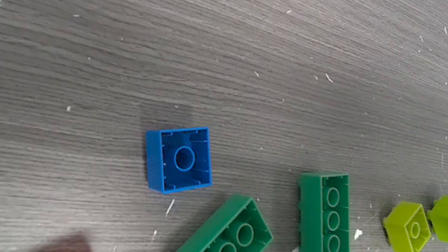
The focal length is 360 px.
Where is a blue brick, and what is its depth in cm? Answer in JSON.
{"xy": [175, 149], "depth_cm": 19.7}
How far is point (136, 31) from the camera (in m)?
0.21
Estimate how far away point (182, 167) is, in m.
0.20
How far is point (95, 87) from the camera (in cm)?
19.6
